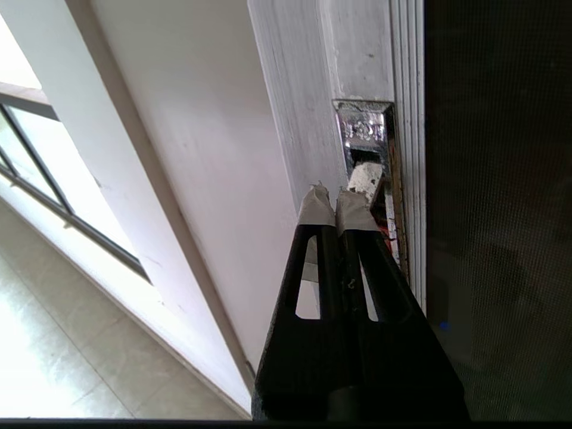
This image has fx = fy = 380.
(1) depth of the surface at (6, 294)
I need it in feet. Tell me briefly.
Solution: The depth is 8 feet.
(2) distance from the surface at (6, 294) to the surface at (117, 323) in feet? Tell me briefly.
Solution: Roughly 3 feet in a straight line.
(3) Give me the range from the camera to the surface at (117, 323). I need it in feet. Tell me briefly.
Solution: 7 feet, roughly.
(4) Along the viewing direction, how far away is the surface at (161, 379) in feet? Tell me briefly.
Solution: 6 feet.
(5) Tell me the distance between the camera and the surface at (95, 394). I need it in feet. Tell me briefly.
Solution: I'd say 6 feet.
